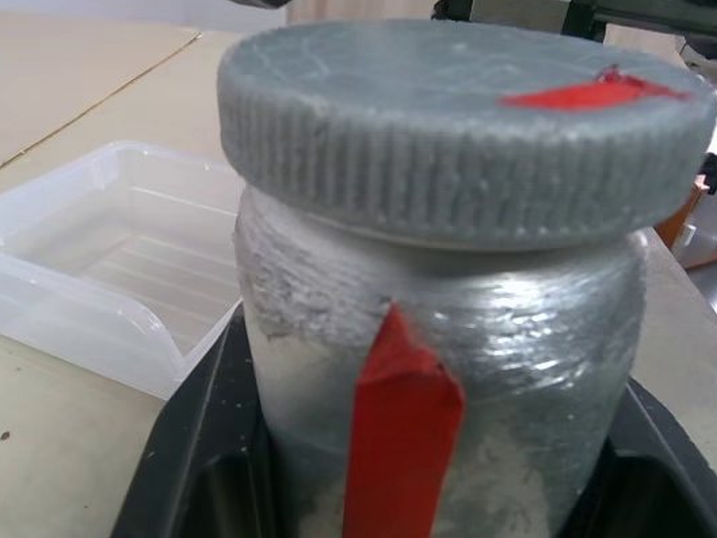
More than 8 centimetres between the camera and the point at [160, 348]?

yes

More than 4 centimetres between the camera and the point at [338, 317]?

yes

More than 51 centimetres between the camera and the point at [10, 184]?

no

